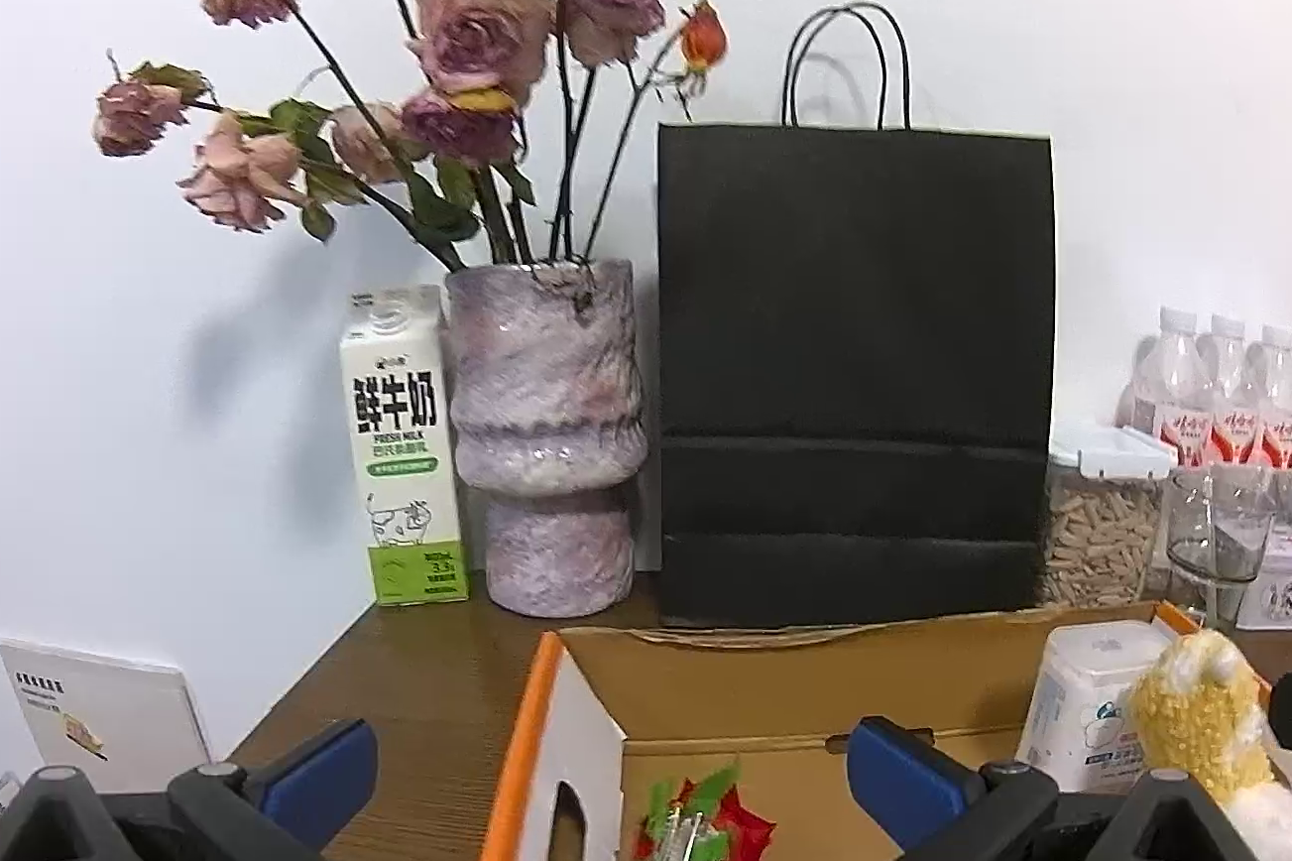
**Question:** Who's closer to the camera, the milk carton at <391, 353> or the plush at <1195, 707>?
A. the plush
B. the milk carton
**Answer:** A.

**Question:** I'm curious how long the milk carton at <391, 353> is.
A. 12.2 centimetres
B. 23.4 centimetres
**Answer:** B.

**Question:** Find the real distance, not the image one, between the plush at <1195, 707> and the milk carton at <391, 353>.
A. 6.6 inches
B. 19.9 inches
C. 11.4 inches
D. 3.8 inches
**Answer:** B.

